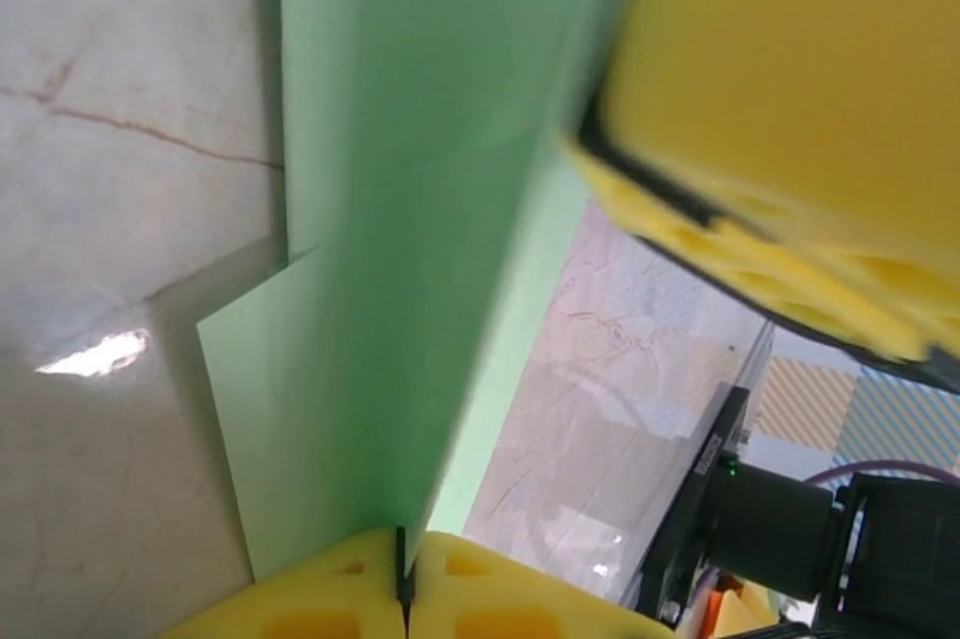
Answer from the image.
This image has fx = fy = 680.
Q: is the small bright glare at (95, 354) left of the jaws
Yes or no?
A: Yes.
